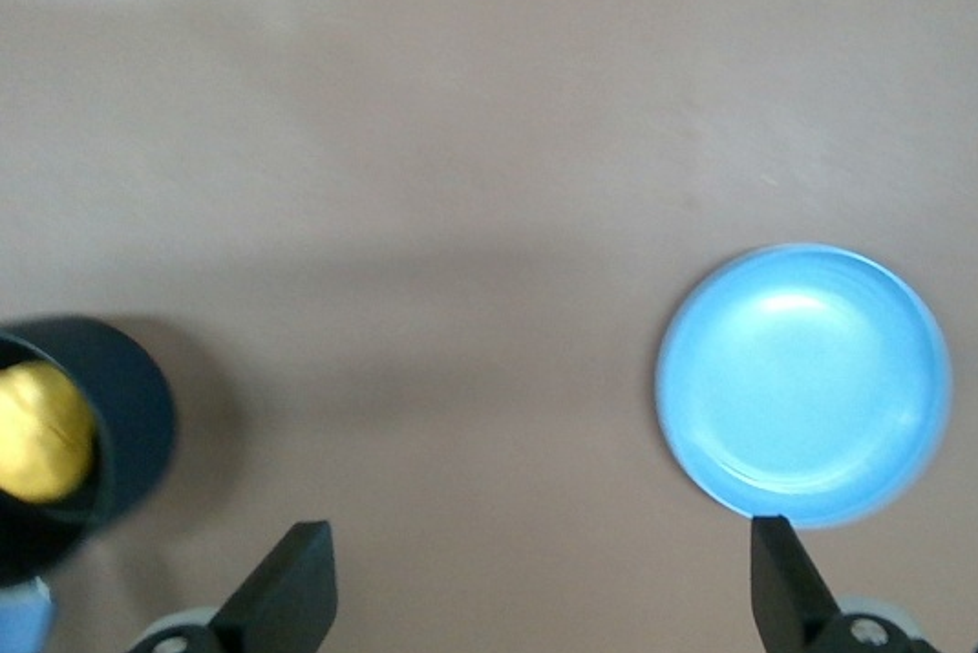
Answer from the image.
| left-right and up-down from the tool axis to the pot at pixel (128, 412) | left: 292 millimeters, down: 68 millimeters |
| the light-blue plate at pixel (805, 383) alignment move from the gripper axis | right: 167 millimeters, down: 58 millimeters |
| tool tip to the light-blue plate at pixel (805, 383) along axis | 330 millimeters |
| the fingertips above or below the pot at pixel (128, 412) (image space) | below |
